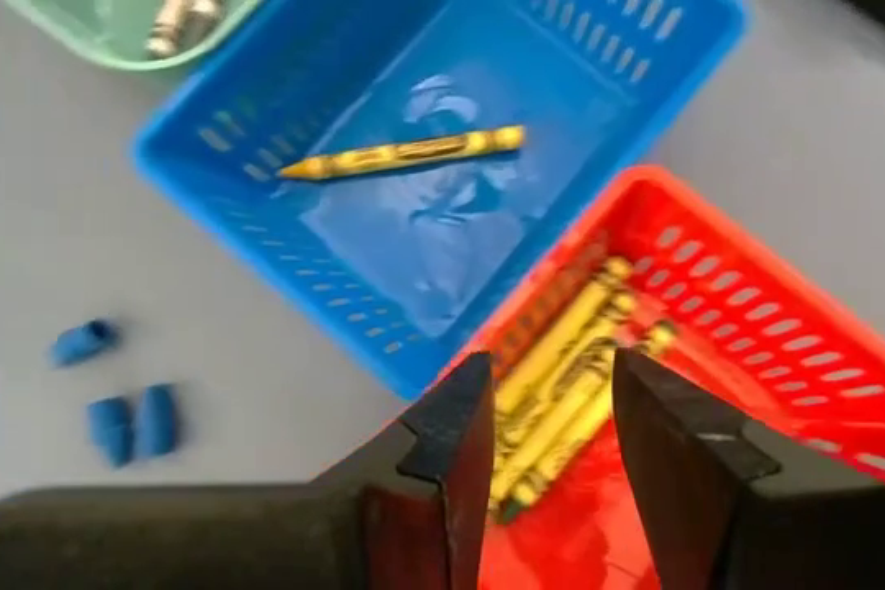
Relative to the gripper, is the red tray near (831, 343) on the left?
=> no
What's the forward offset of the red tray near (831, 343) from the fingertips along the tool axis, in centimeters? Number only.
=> 3.8
